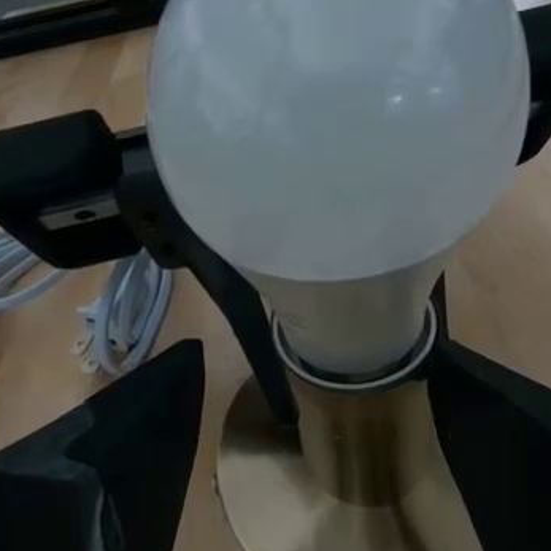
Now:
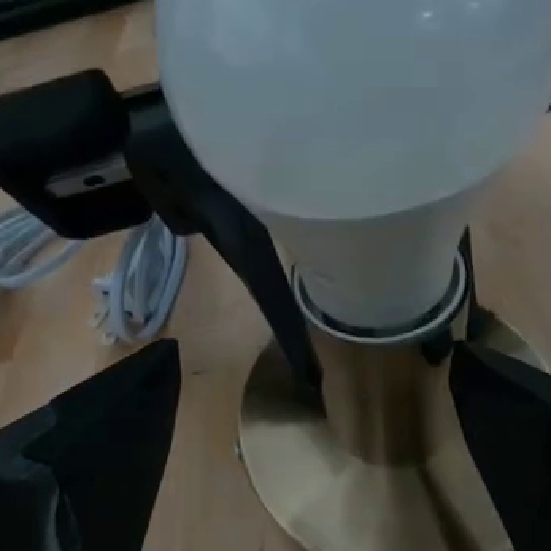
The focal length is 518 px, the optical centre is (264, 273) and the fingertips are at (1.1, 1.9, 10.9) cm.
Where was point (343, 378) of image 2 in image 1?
[319, 419]
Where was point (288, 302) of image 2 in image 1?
[267, 344]
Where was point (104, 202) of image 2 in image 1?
[93, 234]
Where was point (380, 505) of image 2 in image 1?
[353, 541]
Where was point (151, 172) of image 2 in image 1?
[140, 212]
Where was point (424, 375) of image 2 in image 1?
[397, 417]
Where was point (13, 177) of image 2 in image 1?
[5, 209]
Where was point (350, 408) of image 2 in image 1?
[325, 448]
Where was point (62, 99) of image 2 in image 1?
[58, 138]
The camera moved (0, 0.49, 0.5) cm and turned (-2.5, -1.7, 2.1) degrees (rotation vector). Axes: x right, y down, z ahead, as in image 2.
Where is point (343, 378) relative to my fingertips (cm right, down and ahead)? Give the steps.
Match in image 1: (319, 419)
Lens distortion: small
Corrected for the turn = (319, 419) rotated by (2.5, 1.7, -2.1) degrees = (339, 393)
Parallax in y = 393 - 378 = 15 px
Pixels from centre = 393 - 273 = 120 px
Depth = (focal length × move down - pixels from centre × move ahead) / parallax = (518 × 0.49 - 120 × 0.5) / 15 = (253.82 - 60) / 15 = 193.82 / 15 = 12.9 cm
Right of the camera = (x - centre x) × depth / focal length = (343 - 264) × 12.9 / 518 = 2.0 cm
Down from the camera = (y - centre y) × depth / focal length = (378 - 273) × 12.9 / 518 = 2.6 cm
Offset = (right, down, depth) - fingertips = (2.0, 2.6, 12.9) - (1.1, 1.9, 10.9) = (0.9, 0.7, 2.0) cm
Would closing now pinch that exact spot? no
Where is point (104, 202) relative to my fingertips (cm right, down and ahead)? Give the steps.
Match in image 1: (93, 234)
Lens distortion: small
Corrected for the turn = (93, 234) rotated by (2.5, 1.7, -2.1) degrees = (108, 218)
Parallax in y = 218 - 202 = 16 px
Pixels from centre = 218 - 273 = -55 px
Depth = (focal length × move down - pixels from centre × move ahead) / parallax = (518 × 0.49 - (-55) × 0.5) / 16 = (253.82 - (-27.5)) / 16 = 281.32 / 16 = 17.6 cm
Right of the camera = (x - centre x) × depth / focal length = (104 - 264) × 17.6 / 518 = -5.4 cm
Down from the camera = (y - centre y) × depth / focal length = (202 - 273) × 17.6 / 518 = -2.4 cm
Offset = (right, down, depth) - fingertips = (-5.4, -2.4, 17.6) - (1.1, 1.9, 10.9) = (-6.5, -4.3, 6.7) cm
Would closing now pinch that exact spot? no
